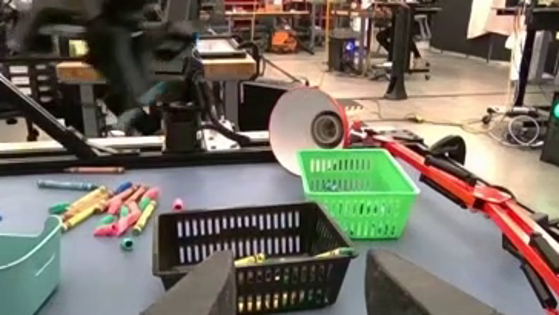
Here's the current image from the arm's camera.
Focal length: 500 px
spatial distance pixel <472, 182> to pixel <330, 268> (centimetres) ... 25
camera range to pixel <135, 145> (centimetres) ... 81
measured depth of pixel <165, 198> (centimetres) ... 62
range to pixel <330, 268> (centimetres) ... 38
camera-to-pixel <472, 182> distance (centimetres) ... 56
range to pixel <430, 59> (centimetres) ... 560
viewer distance to pixel <556, 117> (centimetres) ... 358
sensor-to-pixel <532, 99> distance (centimetres) ... 464
